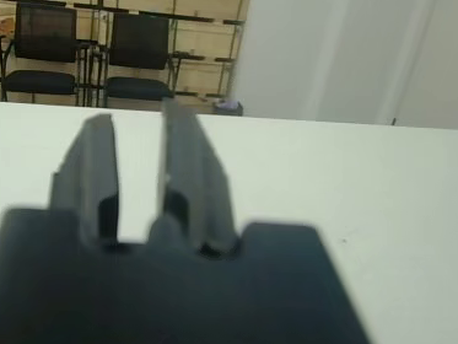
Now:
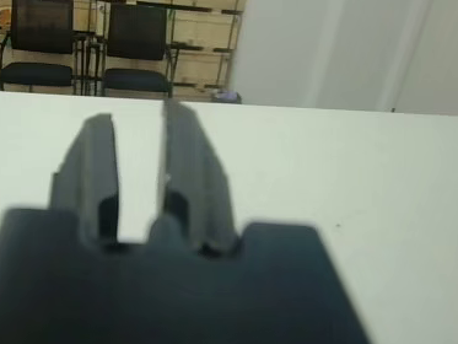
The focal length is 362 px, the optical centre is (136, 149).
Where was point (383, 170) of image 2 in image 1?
[385, 184]
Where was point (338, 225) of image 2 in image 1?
[342, 239]
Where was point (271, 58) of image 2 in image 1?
[272, 68]
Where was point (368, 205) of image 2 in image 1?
[371, 220]
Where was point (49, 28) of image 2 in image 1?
[52, 37]
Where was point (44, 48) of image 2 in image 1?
[47, 56]
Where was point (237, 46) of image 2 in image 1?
[238, 55]
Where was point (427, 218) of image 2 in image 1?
[429, 232]
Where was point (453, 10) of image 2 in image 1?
[453, 22]
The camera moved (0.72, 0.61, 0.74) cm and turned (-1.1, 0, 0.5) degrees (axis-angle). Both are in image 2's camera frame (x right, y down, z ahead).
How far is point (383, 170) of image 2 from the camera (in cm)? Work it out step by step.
In image 1: (385, 184)
Lens distortion: small
Without the rotation = (385, 184) rotated by (1.1, 0, -0.5) degrees = (385, 175)
Parallax in y = 175 - 170 = 5 px, too small to triangulate
Depth: about 45.2 cm
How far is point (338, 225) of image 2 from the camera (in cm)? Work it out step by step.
In image 1: (342, 239)
Lens distortion: small
Without the rotation = (342, 239) rotated by (1.1, 0, -0.5) degrees = (342, 230)
Parallax in y = 230 - 225 = 5 px, too small to triangulate
Depth: about 32.7 cm
